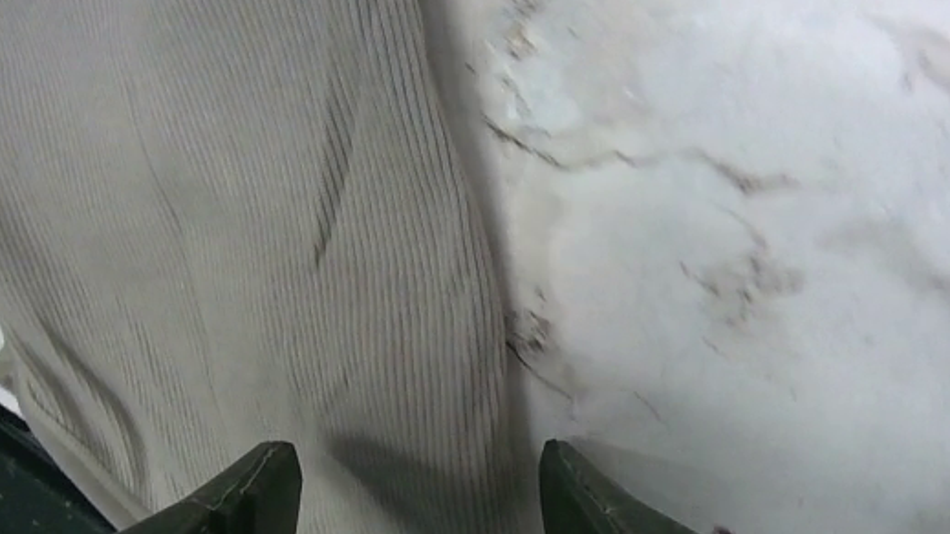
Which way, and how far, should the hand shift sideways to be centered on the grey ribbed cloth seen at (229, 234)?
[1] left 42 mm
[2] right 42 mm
1

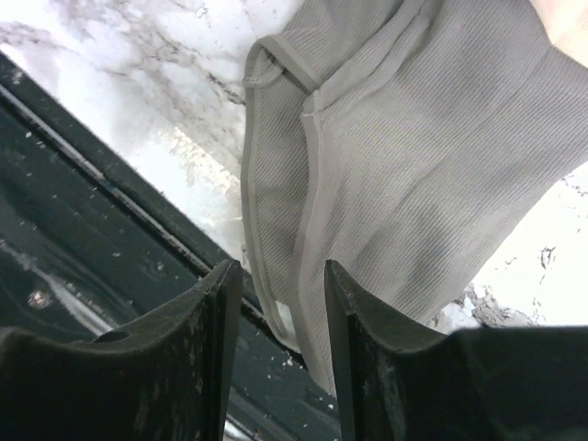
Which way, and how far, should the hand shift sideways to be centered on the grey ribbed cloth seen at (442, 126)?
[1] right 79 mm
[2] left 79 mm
1

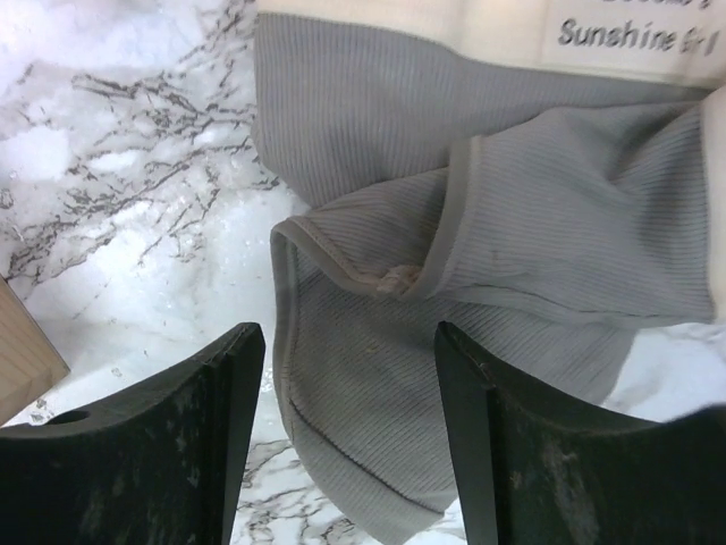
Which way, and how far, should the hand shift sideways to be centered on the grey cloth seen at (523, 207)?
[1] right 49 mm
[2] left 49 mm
1

